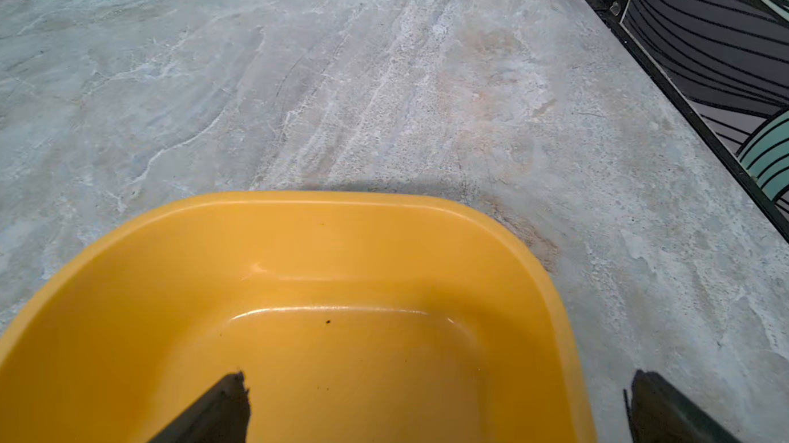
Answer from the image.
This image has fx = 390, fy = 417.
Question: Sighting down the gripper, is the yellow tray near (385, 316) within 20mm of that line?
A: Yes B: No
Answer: B

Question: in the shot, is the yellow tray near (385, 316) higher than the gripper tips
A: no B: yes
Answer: B

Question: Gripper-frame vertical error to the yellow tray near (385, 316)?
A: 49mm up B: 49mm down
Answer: B

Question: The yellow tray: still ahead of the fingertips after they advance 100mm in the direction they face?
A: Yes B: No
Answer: B

